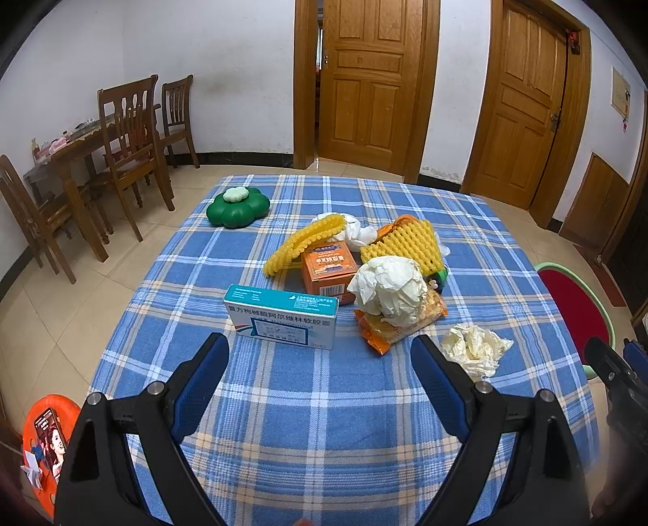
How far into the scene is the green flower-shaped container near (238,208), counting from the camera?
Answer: 325 mm
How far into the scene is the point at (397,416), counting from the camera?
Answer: 161 mm
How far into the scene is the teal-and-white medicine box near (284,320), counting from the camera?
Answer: 185 mm
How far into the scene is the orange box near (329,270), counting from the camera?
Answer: 216 mm
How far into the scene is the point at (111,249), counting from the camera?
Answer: 1165 mm
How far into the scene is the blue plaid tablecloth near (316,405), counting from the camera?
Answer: 170 mm
